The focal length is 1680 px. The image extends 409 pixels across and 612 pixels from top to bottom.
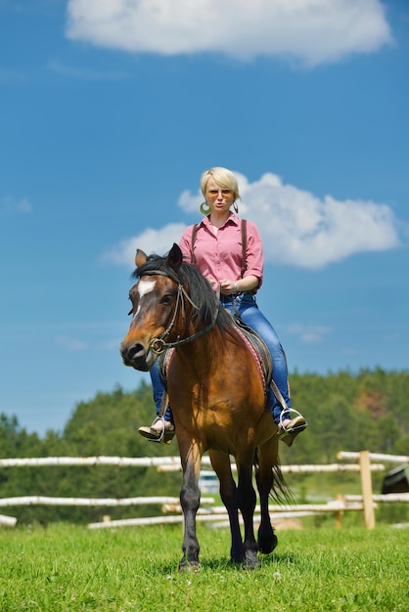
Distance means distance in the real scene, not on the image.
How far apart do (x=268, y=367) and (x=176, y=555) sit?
3.60 metres

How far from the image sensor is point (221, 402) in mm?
12547

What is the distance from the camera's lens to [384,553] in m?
14.9

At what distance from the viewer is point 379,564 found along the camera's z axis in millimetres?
12797

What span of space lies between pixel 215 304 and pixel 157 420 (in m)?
1.29

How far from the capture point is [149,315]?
1159cm

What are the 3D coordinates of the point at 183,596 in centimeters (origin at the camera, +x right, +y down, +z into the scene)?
(-13, 175, 1009)

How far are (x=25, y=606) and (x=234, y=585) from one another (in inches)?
60.2

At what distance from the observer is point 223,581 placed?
1104 centimetres

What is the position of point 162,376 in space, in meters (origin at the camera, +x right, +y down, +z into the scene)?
(-0.34, 0.58, 13.63)

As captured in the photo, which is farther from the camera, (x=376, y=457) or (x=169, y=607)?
(x=376, y=457)

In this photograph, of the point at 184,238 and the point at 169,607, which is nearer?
the point at 169,607

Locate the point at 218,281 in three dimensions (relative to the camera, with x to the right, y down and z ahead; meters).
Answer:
(0.12, -0.20, 13.77)

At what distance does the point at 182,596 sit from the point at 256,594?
1.56 ft

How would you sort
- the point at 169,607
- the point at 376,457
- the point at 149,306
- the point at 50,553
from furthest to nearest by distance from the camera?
the point at 376,457, the point at 50,553, the point at 149,306, the point at 169,607

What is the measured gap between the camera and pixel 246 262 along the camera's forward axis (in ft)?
45.6

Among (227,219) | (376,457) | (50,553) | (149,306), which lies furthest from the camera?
(376,457)

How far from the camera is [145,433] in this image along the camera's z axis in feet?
46.2

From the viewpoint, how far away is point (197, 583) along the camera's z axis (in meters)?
11.0

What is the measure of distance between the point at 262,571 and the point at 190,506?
708 mm

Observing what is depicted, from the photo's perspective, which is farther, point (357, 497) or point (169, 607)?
point (357, 497)

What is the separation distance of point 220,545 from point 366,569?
7.48 meters

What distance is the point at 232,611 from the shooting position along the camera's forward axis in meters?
9.49
